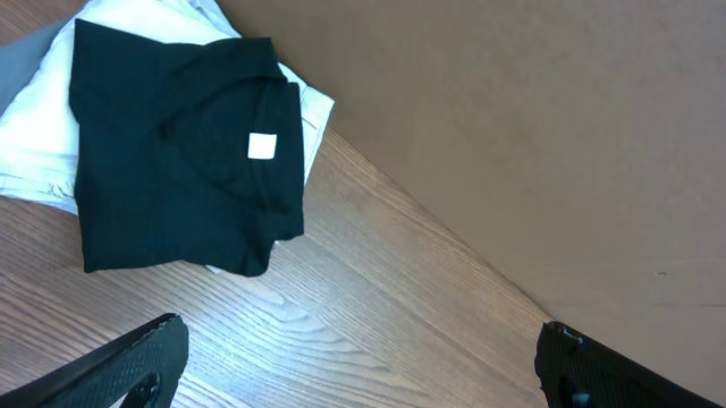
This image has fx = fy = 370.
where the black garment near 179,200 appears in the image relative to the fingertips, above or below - Above
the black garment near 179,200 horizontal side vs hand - Left
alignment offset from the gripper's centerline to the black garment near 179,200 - Left 176 millimeters / down 78 millimeters
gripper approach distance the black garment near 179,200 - 246 millimeters
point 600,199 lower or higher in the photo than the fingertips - Higher
